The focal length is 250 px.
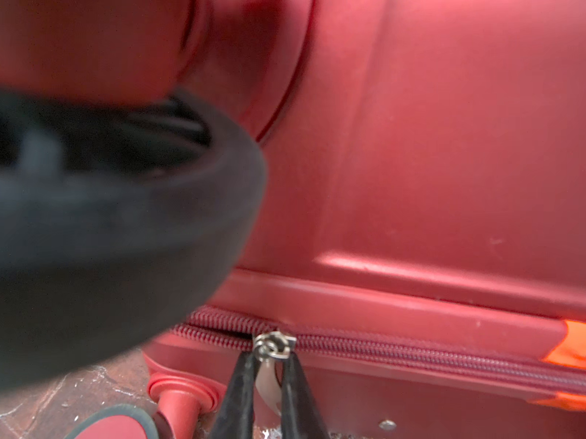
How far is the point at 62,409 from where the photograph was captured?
149 mm

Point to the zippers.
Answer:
(416, 354)

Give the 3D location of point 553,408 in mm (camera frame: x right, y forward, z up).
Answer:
(103, 111, -70)

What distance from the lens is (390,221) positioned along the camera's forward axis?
0.227ft

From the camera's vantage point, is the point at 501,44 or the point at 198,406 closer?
the point at 501,44

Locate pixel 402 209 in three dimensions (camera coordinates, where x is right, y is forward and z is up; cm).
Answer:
(2.8, 6.7, 0.2)

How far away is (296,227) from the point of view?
71 mm

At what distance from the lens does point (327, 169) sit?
63 millimetres

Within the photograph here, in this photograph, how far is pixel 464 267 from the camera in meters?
0.075

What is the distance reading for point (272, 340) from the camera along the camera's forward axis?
8.9 centimetres

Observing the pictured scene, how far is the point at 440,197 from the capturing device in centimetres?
6.5

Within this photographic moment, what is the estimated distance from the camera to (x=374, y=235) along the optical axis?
7.1 cm

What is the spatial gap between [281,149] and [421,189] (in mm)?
35

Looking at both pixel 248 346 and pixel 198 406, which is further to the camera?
pixel 198 406

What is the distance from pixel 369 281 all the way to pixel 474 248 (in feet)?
0.092

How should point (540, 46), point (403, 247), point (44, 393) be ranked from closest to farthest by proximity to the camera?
point (540, 46) < point (403, 247) < point (44, 393)

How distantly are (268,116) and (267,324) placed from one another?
67 millimetres

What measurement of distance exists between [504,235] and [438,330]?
34mm
